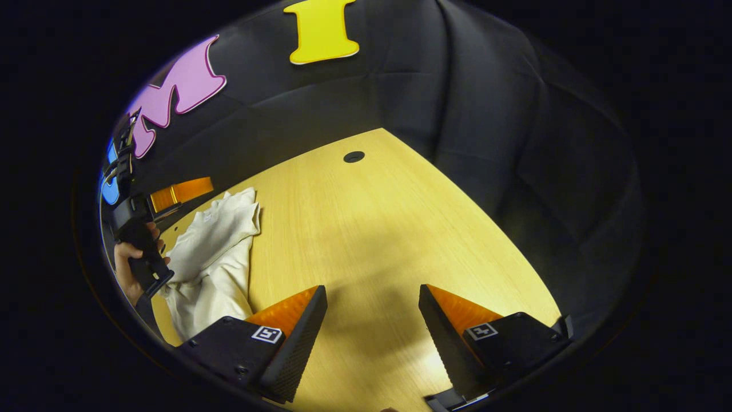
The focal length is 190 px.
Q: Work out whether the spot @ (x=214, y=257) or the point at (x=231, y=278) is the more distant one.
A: The spot @ (x=214, y=257).
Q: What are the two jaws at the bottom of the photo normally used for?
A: Gripping and picking up objects
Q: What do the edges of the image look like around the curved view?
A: They are very dark, almost completely black.
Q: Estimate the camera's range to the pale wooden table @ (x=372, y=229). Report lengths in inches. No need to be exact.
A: 11in.
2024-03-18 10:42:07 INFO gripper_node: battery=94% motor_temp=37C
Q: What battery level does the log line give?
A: The log line gives a battery level of 94%.
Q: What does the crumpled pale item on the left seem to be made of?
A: It seems to be made of soft fabric.
